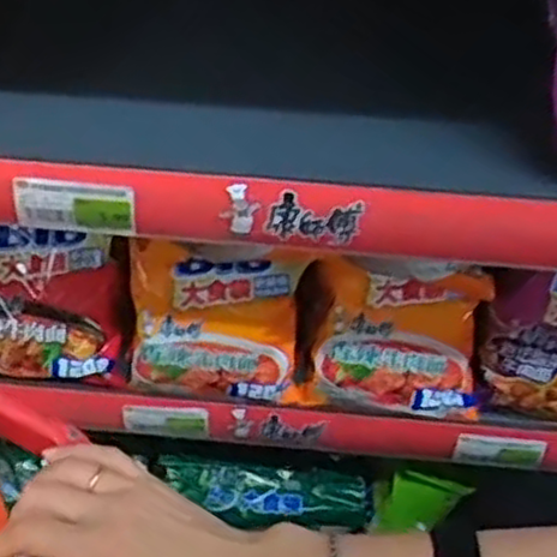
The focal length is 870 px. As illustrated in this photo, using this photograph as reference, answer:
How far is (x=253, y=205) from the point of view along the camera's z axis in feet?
1.837

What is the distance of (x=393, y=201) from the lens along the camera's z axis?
557 millimetres

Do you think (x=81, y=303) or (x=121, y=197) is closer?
(x=121, y=197)

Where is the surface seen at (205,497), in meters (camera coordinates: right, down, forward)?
(-0.075, 0.226, 0.881)

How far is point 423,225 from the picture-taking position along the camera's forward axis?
0.565 metres

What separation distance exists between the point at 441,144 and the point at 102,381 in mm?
370

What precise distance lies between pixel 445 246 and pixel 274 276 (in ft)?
0.631

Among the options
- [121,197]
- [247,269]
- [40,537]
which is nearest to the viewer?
[40,537]

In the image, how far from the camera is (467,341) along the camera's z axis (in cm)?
75.6

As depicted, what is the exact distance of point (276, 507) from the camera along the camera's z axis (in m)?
0.886

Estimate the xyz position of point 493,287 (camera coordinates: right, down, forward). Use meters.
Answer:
(0.178, 0.008, 0.733)

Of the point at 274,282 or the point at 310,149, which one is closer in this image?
the point at 310,149

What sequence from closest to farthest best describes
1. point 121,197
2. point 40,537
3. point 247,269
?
point 40,537, point 121,197, point 247,269

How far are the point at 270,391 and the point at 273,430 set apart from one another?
0.167ft

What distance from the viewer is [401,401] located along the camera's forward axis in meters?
0.759

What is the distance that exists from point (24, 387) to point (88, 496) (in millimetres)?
347

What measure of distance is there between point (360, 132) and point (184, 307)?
0.226 m

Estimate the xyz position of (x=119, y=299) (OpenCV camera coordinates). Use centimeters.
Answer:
(-13.9, 1.8, 75.0)

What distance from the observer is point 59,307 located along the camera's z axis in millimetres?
741

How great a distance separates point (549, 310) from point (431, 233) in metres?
0.221

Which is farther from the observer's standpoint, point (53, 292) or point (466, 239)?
point (53, 292)

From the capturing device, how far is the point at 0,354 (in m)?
0.751

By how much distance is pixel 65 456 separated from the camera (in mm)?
462
